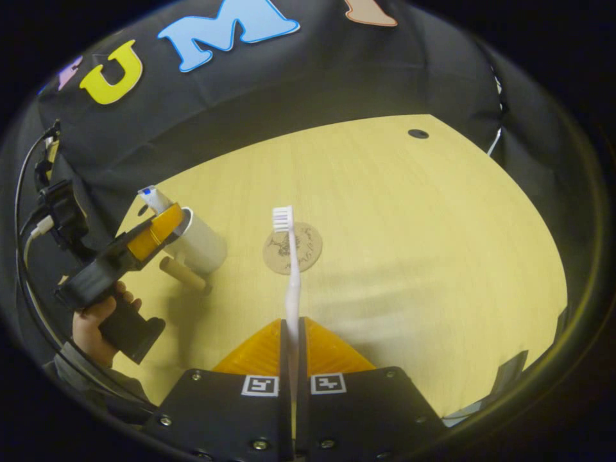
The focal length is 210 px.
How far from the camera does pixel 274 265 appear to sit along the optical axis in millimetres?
300

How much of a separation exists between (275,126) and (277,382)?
0.636 metres

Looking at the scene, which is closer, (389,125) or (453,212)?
(453,212)

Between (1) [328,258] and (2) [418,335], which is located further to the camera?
(1) [328,258]

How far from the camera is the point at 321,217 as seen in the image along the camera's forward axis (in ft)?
1.123

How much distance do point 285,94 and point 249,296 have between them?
0.546 metres

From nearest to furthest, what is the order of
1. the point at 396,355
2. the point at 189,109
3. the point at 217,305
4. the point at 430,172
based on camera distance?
the point at 396,355 < the point at 217,305 < the point at 430,172 < the point at 189,109

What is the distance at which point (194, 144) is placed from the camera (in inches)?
22.04

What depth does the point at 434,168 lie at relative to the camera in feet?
1.152

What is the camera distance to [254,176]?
0.464 meters

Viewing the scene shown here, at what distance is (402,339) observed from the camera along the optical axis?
0.652ft

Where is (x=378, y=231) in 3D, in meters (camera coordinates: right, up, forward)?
(0.108, -0.001, 0.301)

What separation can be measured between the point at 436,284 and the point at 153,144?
887 millimetres

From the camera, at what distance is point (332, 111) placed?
49.1 centimetres

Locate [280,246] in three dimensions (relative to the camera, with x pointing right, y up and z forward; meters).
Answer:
(-0.043, -0.028, 0.320)

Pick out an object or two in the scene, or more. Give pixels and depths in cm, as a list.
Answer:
- white toothbrush (294, 286): 15.2 cm
- round coaster (304, 246): 31.1 cm
- cup (200, 241): 27.3 cm
- light wooden desk (407, 256): 26.5 cm
- wooden handle (182, 275): 23.5 cm

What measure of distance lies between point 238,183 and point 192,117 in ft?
1.057

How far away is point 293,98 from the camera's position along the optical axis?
449 mm
